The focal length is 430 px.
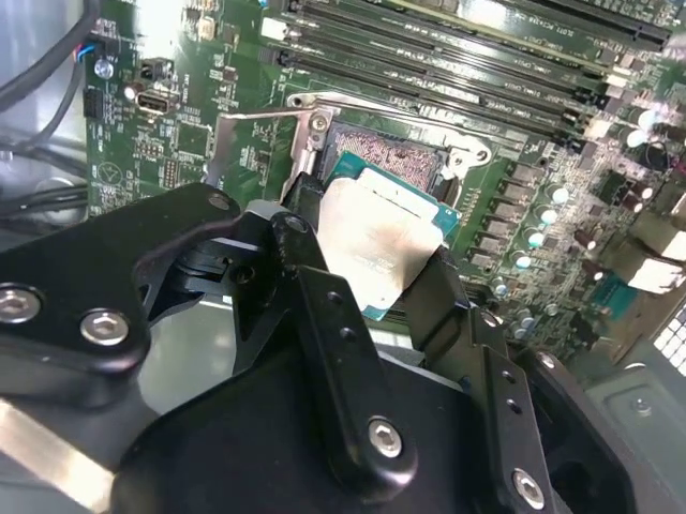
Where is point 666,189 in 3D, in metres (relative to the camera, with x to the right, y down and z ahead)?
(0.166, -0.033, 0.214)

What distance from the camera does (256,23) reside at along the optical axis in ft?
0.598

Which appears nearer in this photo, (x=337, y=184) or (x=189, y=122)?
(x=337, y=184)

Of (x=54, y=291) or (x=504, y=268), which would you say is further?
(x=504, y=268)

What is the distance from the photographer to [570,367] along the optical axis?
27.3cm

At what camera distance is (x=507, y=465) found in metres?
0.072

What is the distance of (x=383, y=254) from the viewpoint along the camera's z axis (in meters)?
0.148

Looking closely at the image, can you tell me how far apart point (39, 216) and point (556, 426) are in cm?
27.5

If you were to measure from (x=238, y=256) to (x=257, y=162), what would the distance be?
0.386 ft

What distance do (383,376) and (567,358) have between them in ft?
0.819

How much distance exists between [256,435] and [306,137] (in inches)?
6.30

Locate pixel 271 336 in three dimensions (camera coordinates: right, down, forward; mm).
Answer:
(-16, 18, 95)

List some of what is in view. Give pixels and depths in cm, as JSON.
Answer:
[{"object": "socket", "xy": [386, 156], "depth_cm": 20.9}, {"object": "cpu", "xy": [375, 241], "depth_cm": 14.5}]

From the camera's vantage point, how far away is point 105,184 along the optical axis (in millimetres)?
218

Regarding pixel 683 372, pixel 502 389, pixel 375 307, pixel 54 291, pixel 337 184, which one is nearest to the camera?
pixel 54 291

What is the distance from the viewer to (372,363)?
0.253ft

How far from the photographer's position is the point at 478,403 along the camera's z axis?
3.52 inches

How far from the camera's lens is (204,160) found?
0.212 m
